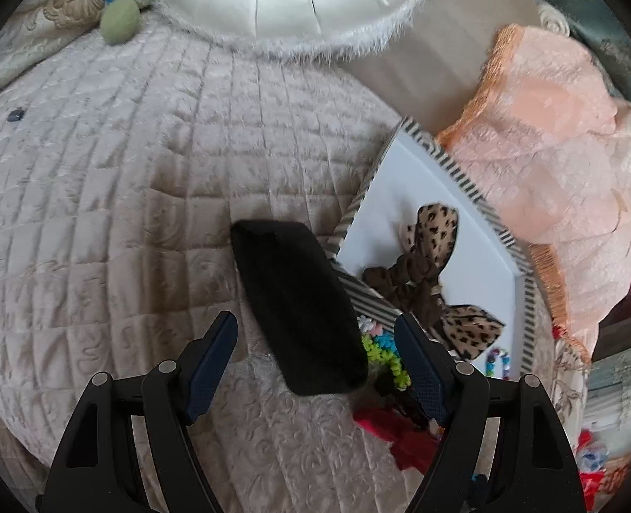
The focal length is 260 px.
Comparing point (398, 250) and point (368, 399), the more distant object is point (398, 250).
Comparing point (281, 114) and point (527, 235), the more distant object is point (527, 235).
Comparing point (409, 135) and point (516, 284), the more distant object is point (516, 284).
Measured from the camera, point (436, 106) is 337 mm away.
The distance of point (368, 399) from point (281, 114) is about 254 mm.
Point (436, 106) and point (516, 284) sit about 326 mm from each other.
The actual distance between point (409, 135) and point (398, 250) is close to 157 mm.
